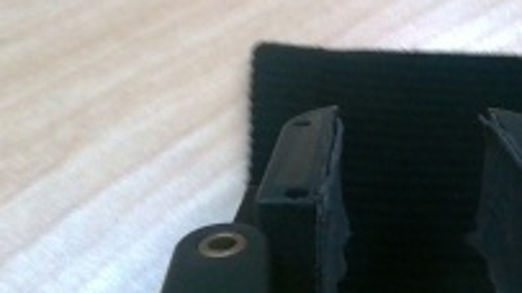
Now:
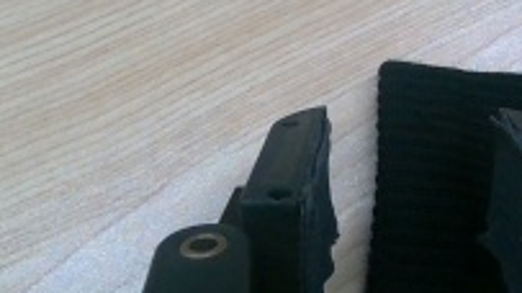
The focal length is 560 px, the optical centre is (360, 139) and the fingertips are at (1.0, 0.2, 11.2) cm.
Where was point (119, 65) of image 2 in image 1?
[16, 55]
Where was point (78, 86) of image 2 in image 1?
out of view
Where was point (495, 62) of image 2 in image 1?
[353, 41]
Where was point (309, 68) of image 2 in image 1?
[194, 51]
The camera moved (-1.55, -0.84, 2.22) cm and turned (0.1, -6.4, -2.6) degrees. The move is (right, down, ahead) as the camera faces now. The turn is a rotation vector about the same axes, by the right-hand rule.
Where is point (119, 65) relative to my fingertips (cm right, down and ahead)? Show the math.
In image 1: (16, 55)
Lens distortion: small, but there's too little parallax to triangulate reliably
Depth ≈ 14.4 cm
Right of the camera = (x - centre x) · depth / focal length = (119 - 360) · 14.4 / 560 = -6.2 cm
Down from the camera = (y - centre y) · depth / focal length = (65 - 139) · 14.4 / 560 = -1.9 cm
Offset = (right, down, depth) - fingertips = (-6.2, -1.9, 14.4) - (1.0, 0.2, 11.2) = (-7.2, -2.1, 3.2) cm
Between the fingers? no
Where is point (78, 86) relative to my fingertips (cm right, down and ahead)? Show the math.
In image 1: out of view, so can't triangulate
Depth ≈ 14.2 cm
Right of the camera = (x - centre x) · depth / focal length = (78 - 360) · 14.2 / 560 = -7.2 cm
Down from the camera = (y - centre y) · depth / focal length = (86 - 139) · 14.2 / 560 = -1.3 cm
Offset = (right, down, depth) - fingertips = (-7.2, -1.3, 14.2) - (1.0, 0.2, 11.2) = (-8.2, -1.5, 3.0) cm
Between the fingers? no
